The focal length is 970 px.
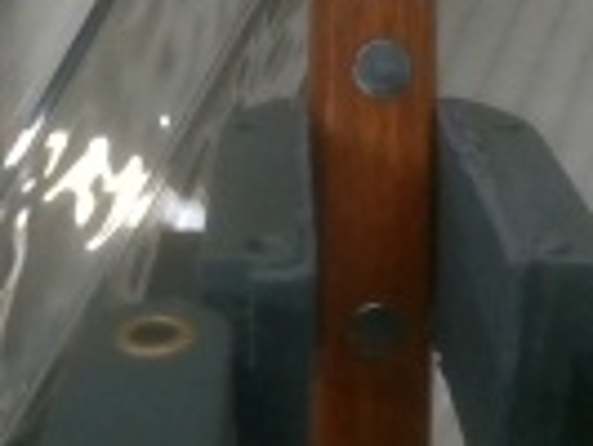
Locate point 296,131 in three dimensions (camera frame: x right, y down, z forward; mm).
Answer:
(0, -8, 88)

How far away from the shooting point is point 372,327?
9.0cm

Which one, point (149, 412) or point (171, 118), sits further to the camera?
point (171, 118)

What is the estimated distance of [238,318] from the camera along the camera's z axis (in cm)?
6.8

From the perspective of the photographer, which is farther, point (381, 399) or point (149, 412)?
point (381, 399)

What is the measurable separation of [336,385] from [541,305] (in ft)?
0.08

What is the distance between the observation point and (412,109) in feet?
0.28

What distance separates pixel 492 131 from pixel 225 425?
0.04 m

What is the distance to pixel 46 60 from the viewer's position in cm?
25.4

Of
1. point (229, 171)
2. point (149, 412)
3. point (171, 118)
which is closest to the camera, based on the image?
point (149, 412)

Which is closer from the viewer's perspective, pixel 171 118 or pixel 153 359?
pixel 153 359

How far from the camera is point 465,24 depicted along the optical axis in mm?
240

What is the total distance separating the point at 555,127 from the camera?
22.8 centimetres

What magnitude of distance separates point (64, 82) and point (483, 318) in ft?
0.35

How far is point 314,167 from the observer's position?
8.8 cm

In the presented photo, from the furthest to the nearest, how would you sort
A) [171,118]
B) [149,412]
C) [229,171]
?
[171,118] → [229,171] → [149,412]

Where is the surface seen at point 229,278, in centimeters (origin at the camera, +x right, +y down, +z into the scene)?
(-0.5, 0.4, 6.8)

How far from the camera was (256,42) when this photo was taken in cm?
16.9

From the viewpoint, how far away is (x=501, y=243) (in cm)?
7.3

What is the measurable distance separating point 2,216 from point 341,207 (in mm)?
88

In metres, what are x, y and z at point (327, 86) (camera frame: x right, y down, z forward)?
(0.003, -0.012, 0.085)

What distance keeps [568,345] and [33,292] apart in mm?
127
